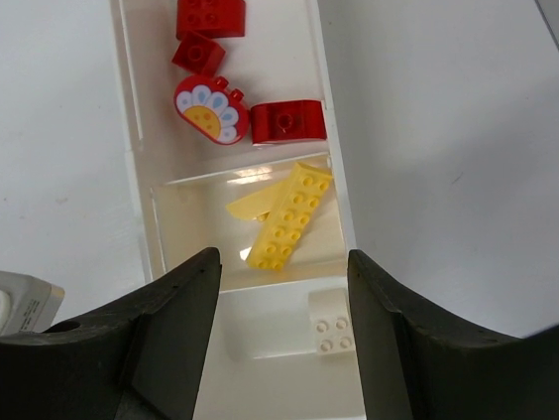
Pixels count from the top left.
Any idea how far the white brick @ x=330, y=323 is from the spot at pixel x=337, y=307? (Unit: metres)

0.014

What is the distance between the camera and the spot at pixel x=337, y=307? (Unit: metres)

0.318

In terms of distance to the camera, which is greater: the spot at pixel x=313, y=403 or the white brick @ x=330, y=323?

white brick @ x=330, y=323

